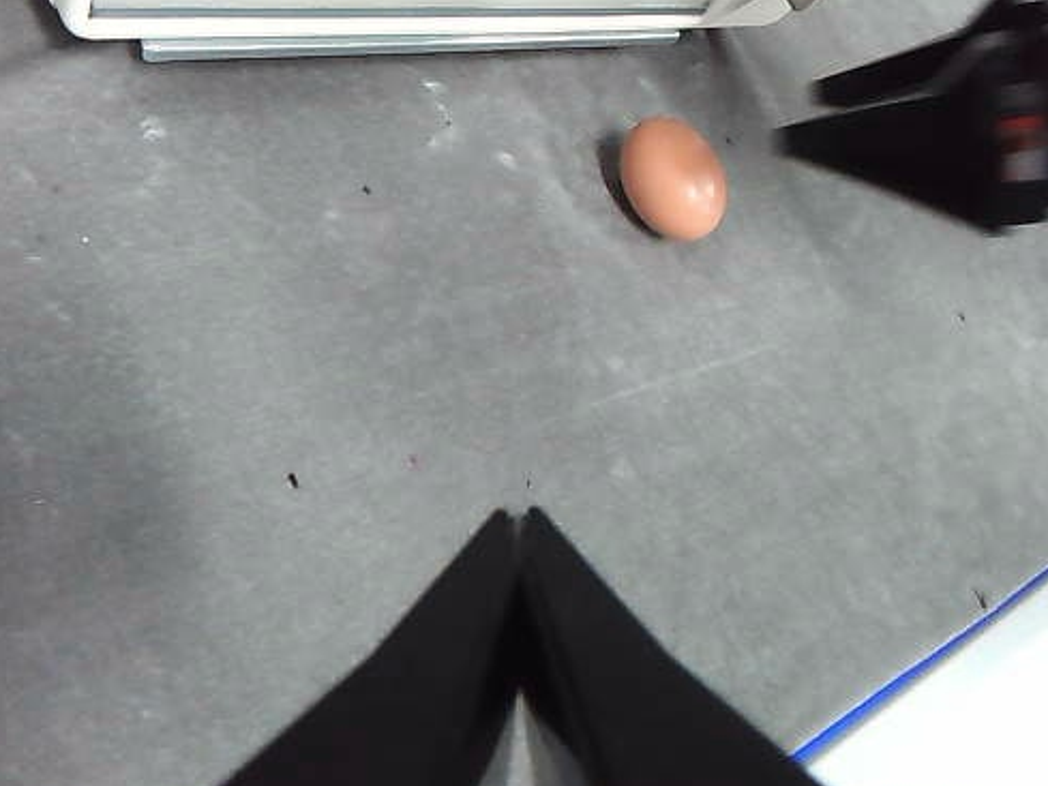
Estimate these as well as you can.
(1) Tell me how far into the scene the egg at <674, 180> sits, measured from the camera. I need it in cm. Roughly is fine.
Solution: 44
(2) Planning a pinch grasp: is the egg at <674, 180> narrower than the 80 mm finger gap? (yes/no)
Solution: Yes
